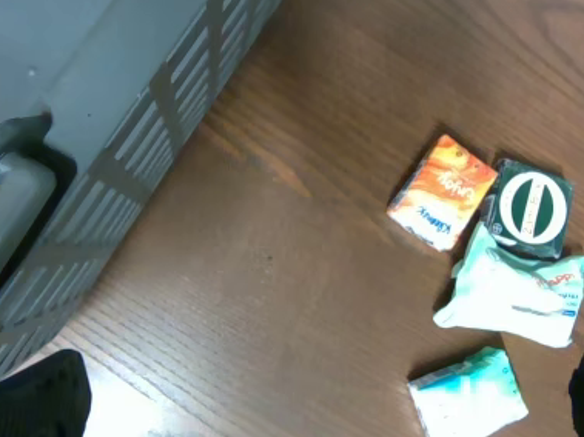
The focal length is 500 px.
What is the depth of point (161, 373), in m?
0.351
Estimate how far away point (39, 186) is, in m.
0.097
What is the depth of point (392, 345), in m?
0.380
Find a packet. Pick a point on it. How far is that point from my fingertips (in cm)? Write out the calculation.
Where the fingertips would meet: pixel (321, 380), depth ≈ 9.5 cm
Packet: pixel (518, 294), depth ≈ 36.5 cm
Forward = object depth - fingertip depth = 36.5 - 9.5 = 27.0 cm
Right of the fingertips ≈ 14.1 cm
Down from the fingertips ≈ 3.3 cm
Straight-line distance = √(forward² + right² + down²) = √(27.0² + 14.1² + 3.3²) = 30.6 cm
